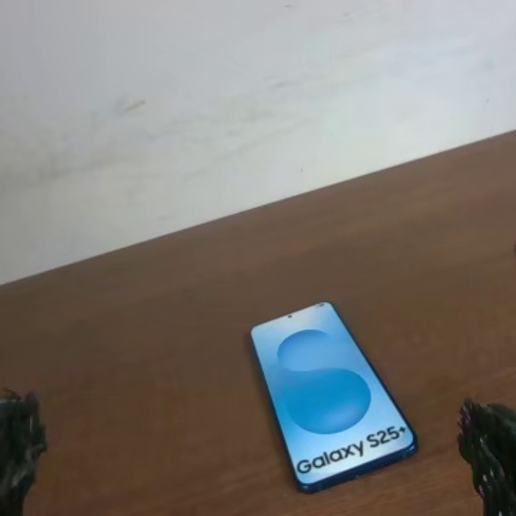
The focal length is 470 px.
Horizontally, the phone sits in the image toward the right.
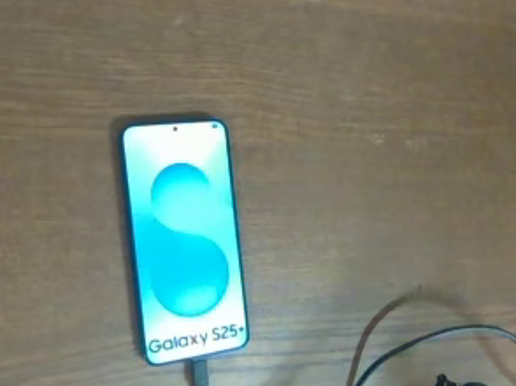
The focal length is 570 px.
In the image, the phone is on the left.
